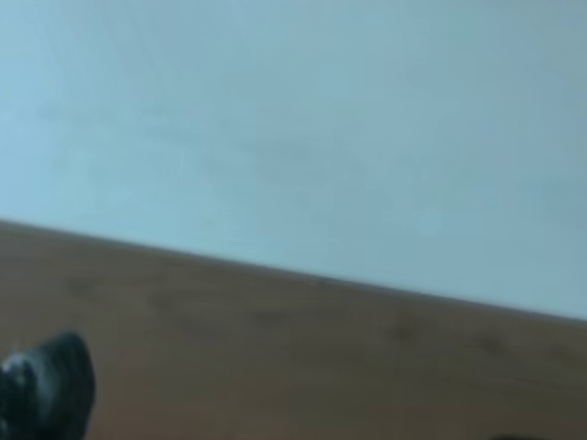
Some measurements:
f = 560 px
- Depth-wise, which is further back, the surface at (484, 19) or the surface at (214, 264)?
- Of the surface at (484, 19) and the surface at (214, 264), the camera is farther from the surface at (214, 264).
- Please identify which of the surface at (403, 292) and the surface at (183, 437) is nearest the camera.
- Weighing the surface at (403, 292) against the surface at (183, 437) for camera distance, the nearer is the surface at (183, 437).
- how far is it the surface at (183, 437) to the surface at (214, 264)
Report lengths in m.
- distance from the surface at (183, 437) to the surface at (214, 264) is roughly 0.279 m
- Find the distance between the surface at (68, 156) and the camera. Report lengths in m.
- The surface at (68, 156) is at a depth of 0.676 m.
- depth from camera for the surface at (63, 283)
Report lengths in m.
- The distance from the camera to the surface at (63, 283) comes out to 0.621 m.
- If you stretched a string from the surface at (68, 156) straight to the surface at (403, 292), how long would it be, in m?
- Straight-line distance, the surface at (68, 156) to the surface at (403, 292): 0.418 m.
